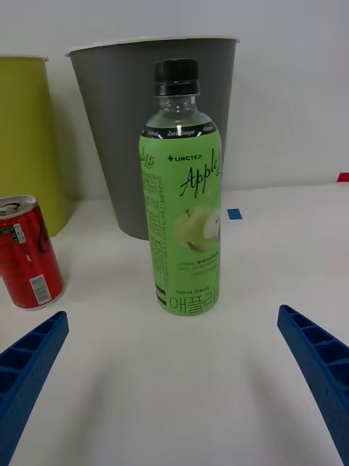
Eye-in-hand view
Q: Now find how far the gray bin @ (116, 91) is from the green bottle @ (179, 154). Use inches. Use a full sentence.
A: Measured point to point, the green bottle @ (179, 154) and the gray bin @ (116, 91) are 5.8in apart.
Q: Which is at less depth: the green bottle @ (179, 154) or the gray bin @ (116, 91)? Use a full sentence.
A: Looking at the green bottle @ (179, 154) and the gray bin @ (116, 91), the camera sits closer to the green bottle.
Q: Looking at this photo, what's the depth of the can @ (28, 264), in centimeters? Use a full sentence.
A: The distance from the camera to the can @ (28, 264) is 26.3cm.
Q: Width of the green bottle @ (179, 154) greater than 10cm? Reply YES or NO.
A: NO
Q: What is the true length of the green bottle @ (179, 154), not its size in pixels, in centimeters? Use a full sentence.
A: Taking its longest dimension, the green bottle @ (179, 154) measures about 20.5cm.
